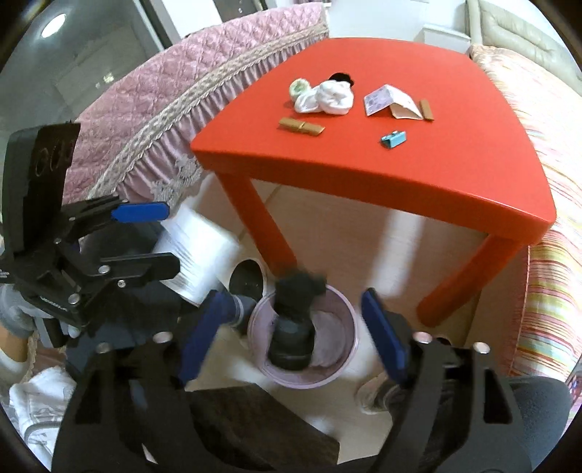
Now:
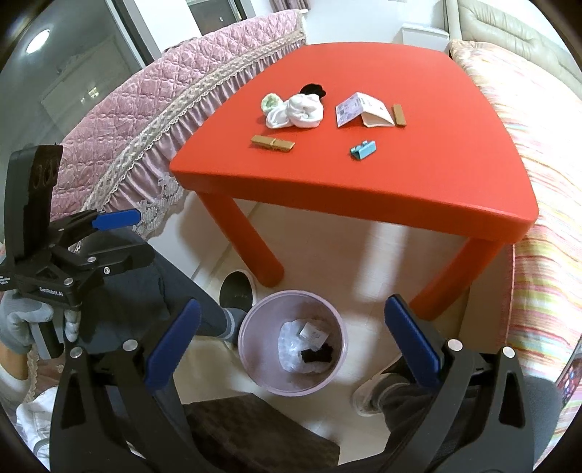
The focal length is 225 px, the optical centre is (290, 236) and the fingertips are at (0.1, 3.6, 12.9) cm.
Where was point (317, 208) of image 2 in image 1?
[343, 194]
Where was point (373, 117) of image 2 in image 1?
[402, 109]
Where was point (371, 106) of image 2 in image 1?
[400, 99]
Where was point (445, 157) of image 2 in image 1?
[470, 153]
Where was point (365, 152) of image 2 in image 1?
[395, 141]
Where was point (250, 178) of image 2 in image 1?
[277, 159]
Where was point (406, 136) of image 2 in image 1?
[433, 130]
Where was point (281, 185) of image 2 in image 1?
[310, 167]
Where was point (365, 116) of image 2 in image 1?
[394, 108]
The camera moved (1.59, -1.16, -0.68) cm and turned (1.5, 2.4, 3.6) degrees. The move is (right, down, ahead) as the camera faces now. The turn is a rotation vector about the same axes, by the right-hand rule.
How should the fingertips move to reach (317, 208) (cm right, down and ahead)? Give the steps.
Same point in image 1: (343, 194)
Lens distortion: too large to triangulate
Estimated depth ≈ 24.3 cm
Right of the camera = (x − centre x) × depth ÷ focal length = (317 − 290) × 24.3 ÷ 225 = 2.9 cm
Down from the camera = (y − centre y) × depth ÷ focal length = (208 − 236) × 24.3 ÷ 225 = -3.0 cm
From the fingertips = (right, down, depth) − fingertips = (2.9, -3.0, 24.3) − (0.1, 3.6, 12.9) = (2.8, -6.6, 11.4) cm
Would the fingertips close on that exact spot? no
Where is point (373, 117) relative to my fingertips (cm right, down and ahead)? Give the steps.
Same point in image 1: (402, 109)
Lens distortion: too large to triangulate
Estimated depth ≈ 23.2 cm
Right of the camera ≈ 10.0 cm
Down from the camera ≈ -14.4 cm
From the fingertips = (right, down, depth) − fingertips = (10.0, -14.4, 23.2) − (0.1, 3.6, 12.9) = (9.9, -18.0, 10.3) cm
Would the fingertips close on that exact spot? no
